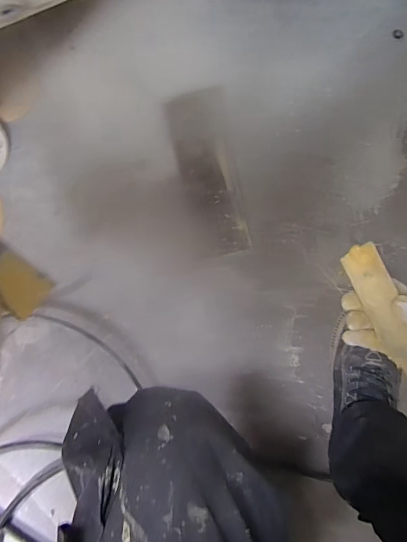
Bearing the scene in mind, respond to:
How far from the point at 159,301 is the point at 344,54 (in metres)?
0.505

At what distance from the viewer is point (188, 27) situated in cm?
54.7

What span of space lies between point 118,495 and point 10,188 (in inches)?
18.79

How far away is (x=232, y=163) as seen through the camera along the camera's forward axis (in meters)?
0.574

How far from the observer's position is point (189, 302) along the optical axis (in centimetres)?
61.9

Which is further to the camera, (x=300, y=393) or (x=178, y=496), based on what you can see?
(x=300, y=393)

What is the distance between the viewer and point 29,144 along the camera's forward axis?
59.8 cm

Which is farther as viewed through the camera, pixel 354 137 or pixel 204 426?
pixel 354 137

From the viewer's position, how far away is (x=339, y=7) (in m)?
0.538

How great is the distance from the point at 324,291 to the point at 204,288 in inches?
7.62

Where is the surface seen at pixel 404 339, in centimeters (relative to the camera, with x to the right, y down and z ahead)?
(22.1, 7.2, 41.6)

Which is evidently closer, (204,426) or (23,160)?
(204,426)

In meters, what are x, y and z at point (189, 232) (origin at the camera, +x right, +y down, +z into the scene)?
(-0.023, -0.067, 0.602)

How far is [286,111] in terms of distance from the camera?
555mm

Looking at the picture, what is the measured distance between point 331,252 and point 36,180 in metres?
0.500

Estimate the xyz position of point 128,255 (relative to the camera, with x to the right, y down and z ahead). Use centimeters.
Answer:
(-12.7, -3.0, 62.7)

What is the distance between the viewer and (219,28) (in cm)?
54.8

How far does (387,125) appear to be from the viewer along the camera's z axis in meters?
0.559

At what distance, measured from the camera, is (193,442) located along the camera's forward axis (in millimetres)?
384

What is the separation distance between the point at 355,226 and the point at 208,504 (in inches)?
16.86

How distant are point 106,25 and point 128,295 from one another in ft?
1.482
